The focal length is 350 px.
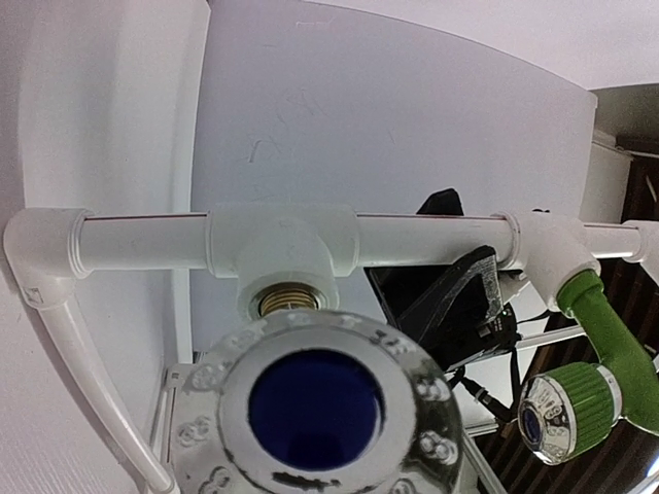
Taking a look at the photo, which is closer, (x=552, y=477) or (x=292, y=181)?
(x=292, y=181)

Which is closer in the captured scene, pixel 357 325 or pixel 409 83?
pixel 357 325

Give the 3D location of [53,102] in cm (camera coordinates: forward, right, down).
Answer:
(15.3, -15.7, -8.1)

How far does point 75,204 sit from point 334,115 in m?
0.52

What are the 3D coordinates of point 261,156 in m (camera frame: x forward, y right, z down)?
(0.628, -0.110, -0.154)

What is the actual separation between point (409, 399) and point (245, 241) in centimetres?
9.8

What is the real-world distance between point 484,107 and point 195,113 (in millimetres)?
587

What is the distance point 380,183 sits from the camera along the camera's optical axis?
683 mm

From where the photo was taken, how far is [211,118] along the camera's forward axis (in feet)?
1.94

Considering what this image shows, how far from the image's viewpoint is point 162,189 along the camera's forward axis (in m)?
0.41

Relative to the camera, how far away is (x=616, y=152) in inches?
53.75

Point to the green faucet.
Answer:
(605, 334)

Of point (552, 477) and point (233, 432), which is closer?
point (233, 432)

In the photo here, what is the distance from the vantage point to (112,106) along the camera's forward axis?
23.7 centimetres

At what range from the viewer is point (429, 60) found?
2.048 ft

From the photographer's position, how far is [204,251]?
0.483ft

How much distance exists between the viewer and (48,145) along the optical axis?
15.8cm

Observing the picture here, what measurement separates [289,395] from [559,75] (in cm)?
95.9
